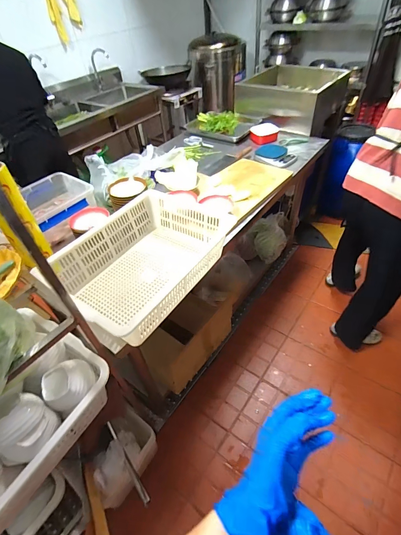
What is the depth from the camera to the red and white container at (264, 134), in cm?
150.9
